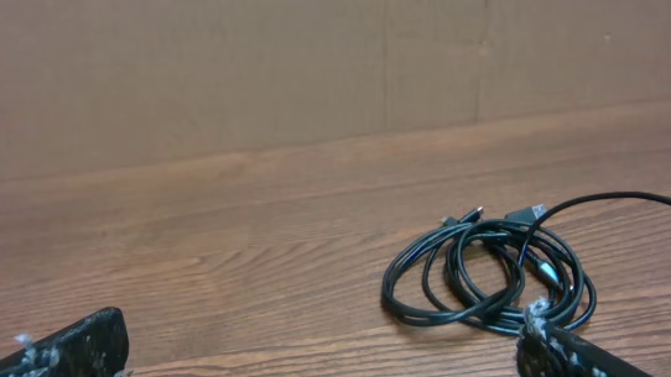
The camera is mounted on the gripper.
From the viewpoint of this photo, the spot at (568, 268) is 340 mm away.
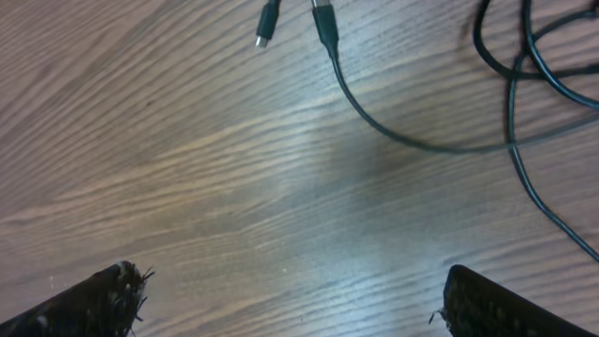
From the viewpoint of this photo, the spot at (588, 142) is 218 mm away.
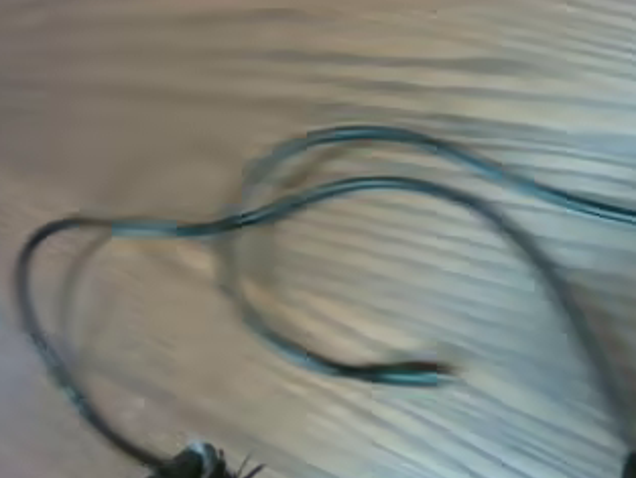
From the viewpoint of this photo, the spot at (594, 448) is 239 mm away.
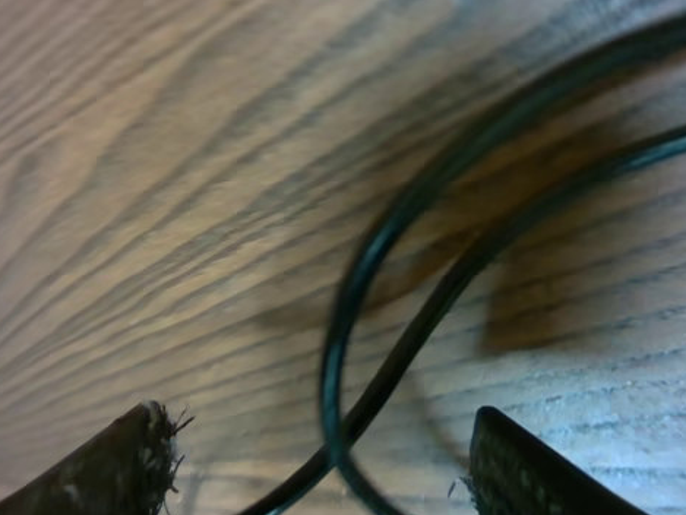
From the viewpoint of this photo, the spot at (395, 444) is 132 mm away.
